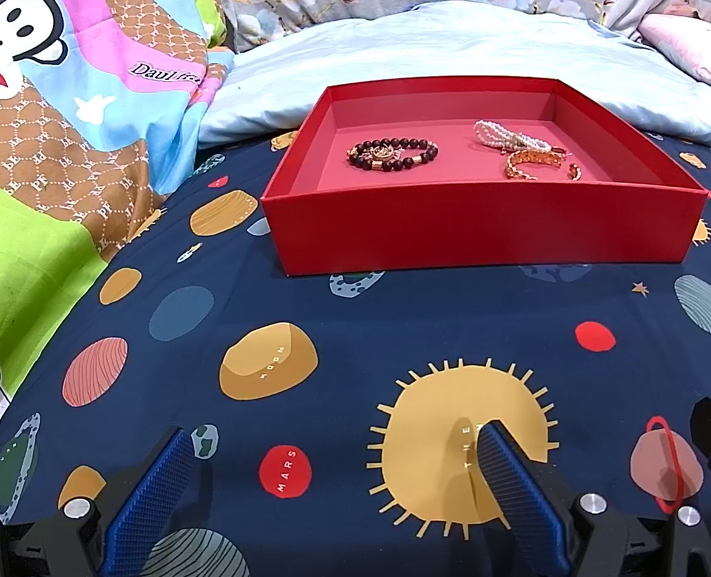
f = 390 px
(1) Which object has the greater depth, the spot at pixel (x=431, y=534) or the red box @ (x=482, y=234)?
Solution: The red box @ (x=482, y=234) is the farther one.
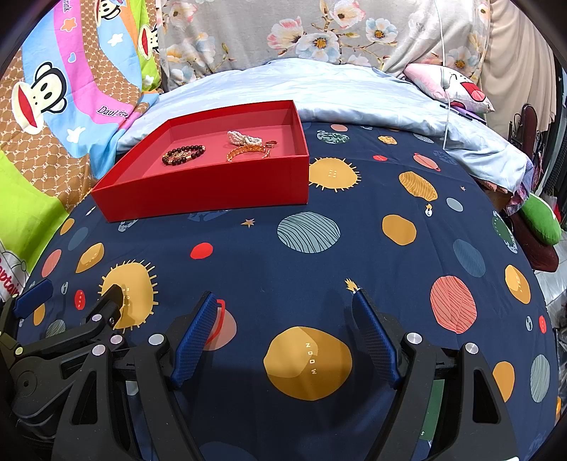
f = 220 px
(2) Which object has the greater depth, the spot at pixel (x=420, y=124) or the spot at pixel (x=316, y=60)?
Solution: The spot at pixel (x=316, y=60) is the farther one.
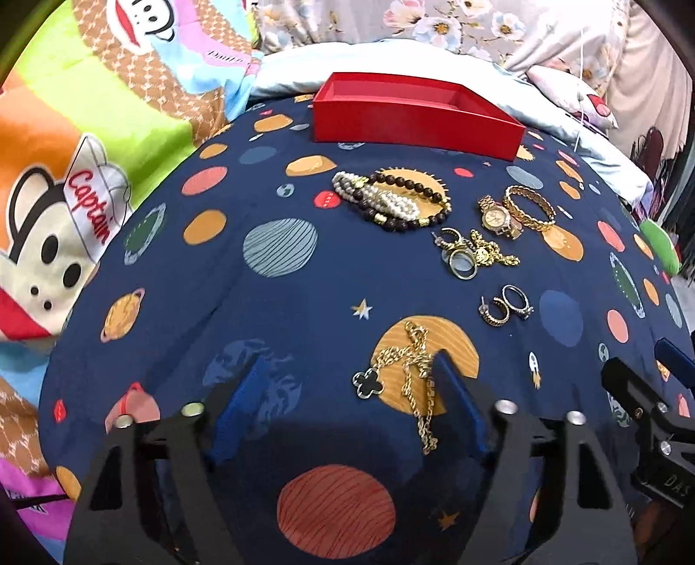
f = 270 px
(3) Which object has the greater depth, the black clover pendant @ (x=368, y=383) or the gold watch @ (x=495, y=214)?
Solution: The gold watch is the farther one.
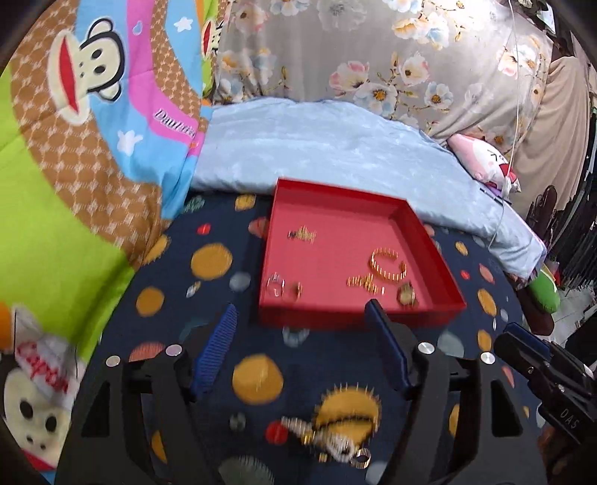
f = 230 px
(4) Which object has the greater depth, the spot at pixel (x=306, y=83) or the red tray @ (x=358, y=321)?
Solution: The spot at pixel (x=306, y=83) is the farther one.
